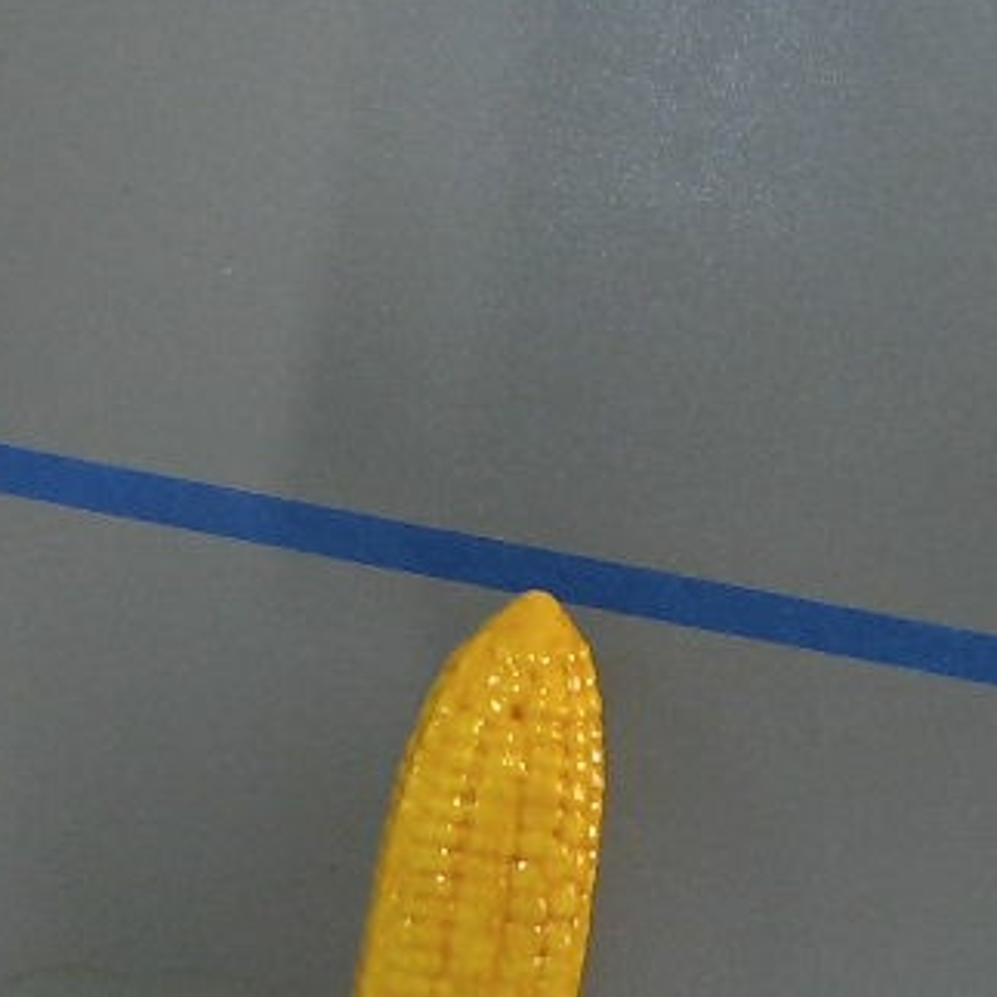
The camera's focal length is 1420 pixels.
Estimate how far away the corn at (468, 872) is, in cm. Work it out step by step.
Actual size ≈ 3.8 cm
Edges: (380, 861), (591, 889)
Apparent size = √((591 - 380)² + (889 - 861)²) = 213 px
Distance from the camera = focal length · actual size / apparent size = 1420 · 3.8 / 213 = 25.3 cm
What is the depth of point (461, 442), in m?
0.30
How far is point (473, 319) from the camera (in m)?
0.30
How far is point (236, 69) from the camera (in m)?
0.30
